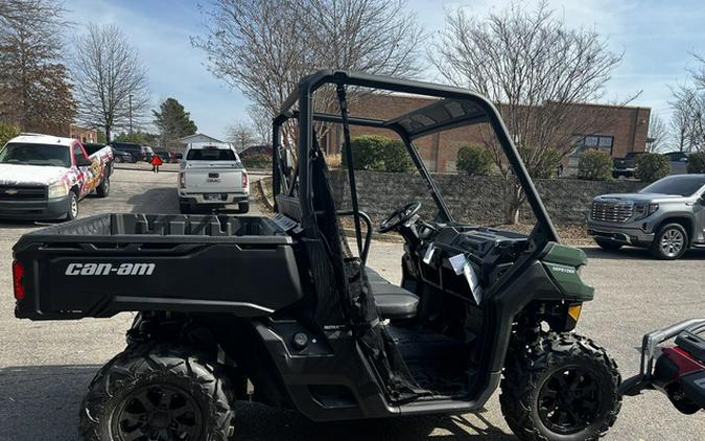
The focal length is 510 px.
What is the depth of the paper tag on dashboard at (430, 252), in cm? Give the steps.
Edges: (433, 242), (425, 263)
Actual size ≈ 16.2 cm
Apparent size = √((433 - 425)² + (263 - 242)²) = 22 px
Distance from the camera = focal length · actual size / apparent size = 510 · 16.2 / 22 = 375.5 cm
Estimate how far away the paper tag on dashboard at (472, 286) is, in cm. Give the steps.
Edges: (465, 263), (481, 301)
Actual size ≈ 25.5 cm
Apparent size = √((481 - 465)² + (301 - 263)²) = 41 px
Distance from the camera = focal length · actual size / apparent size = 510 · 25.5 / 41 = 317.2 cm
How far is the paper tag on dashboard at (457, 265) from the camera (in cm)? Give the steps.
Edges: (454, 255), (462, 274)
Actual size ≈ 12.6 cm
Apparent size = √((462 - 454)² + (274 - 255)²) = 21 px
Distance from the camera = focal length · actual size / apparent size = 510 · 12.6 / 21 = 306.0 cm
